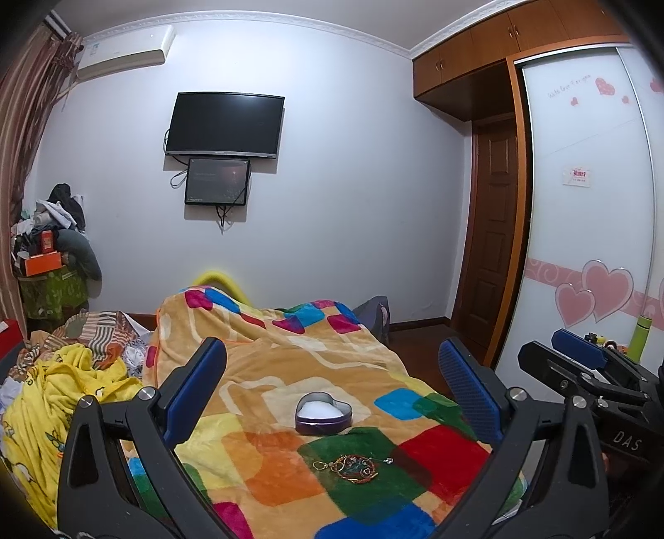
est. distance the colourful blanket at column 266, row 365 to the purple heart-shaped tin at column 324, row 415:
0.19 metres
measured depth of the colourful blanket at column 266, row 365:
0.53 metres
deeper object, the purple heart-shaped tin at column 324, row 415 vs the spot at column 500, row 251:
The spot at column 500, row 251
